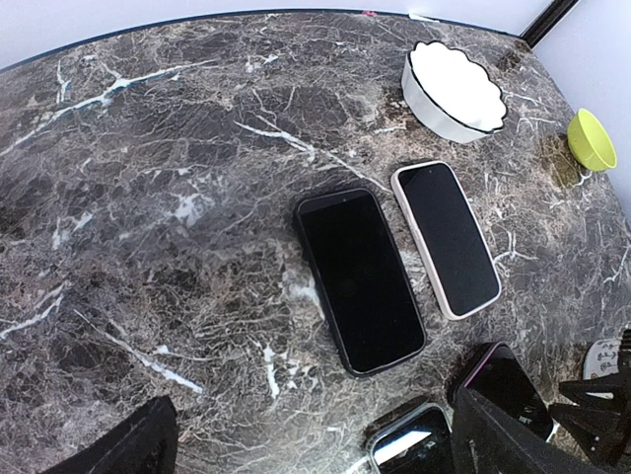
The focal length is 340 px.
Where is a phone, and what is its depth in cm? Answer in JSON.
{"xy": [351, 254], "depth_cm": 27.0}
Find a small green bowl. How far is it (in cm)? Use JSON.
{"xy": [590, 157], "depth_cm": 39.7}
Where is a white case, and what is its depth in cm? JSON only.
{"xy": [426, 257], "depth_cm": 28.8}
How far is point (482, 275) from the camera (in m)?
0.29
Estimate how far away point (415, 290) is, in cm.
28.6
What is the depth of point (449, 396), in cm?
26.2
